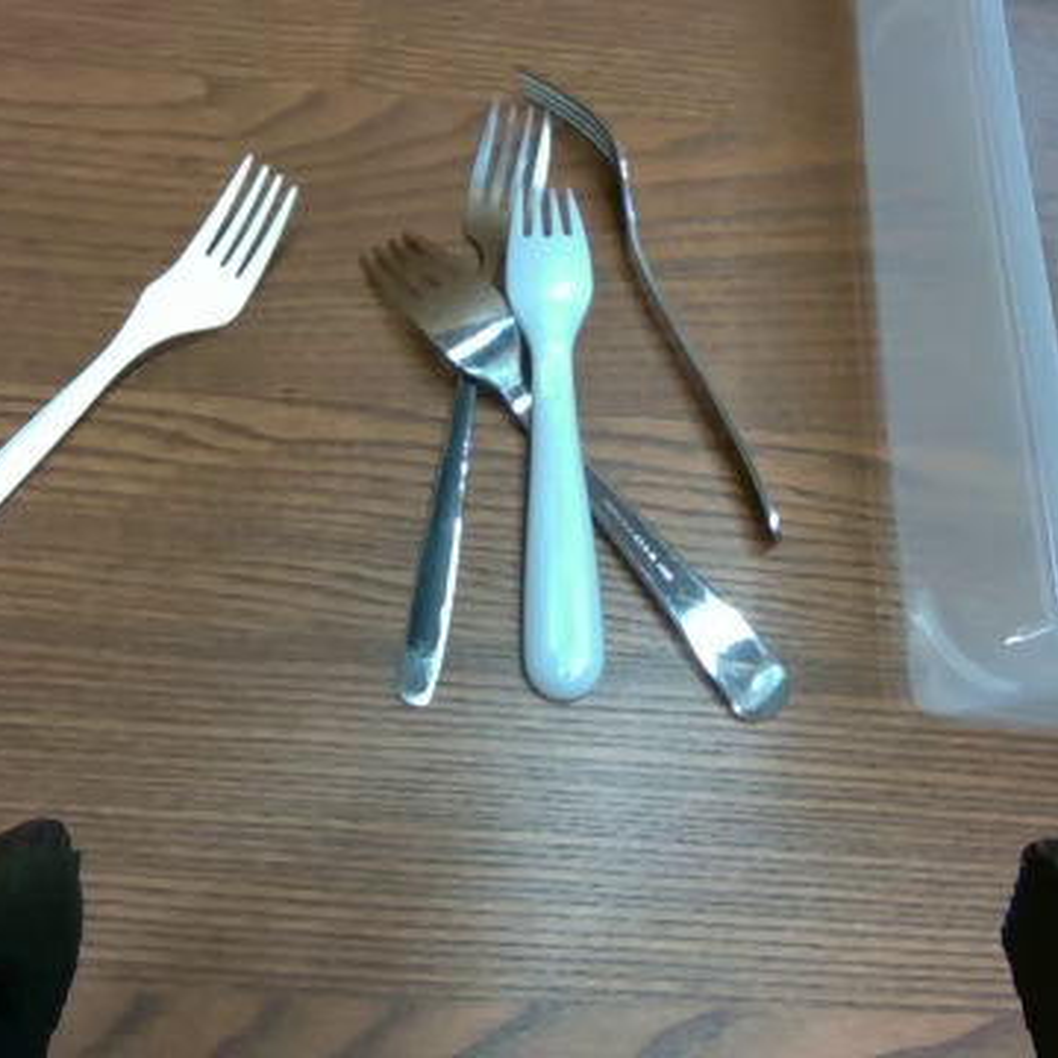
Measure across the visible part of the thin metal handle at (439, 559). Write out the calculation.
Real size: about 9.7 cm
Opposite edges: (415, 703), (469, 381)
Apparent size = sqrt((469 - 415)^2 + (703 - 381)^2) = 326 px
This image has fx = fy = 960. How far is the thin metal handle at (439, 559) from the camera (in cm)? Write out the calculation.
Distance = focal length * real size / apparent size = 960 * 9.7 / 326 = 28.6 cm
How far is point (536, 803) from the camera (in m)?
0.25
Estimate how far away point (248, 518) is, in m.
0.27
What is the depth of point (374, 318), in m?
0.30
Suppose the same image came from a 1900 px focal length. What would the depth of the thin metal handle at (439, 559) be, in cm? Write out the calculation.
Distance = focal length * real size / apparent size = 1900 * 9.7 / 326 = 56.5 cm
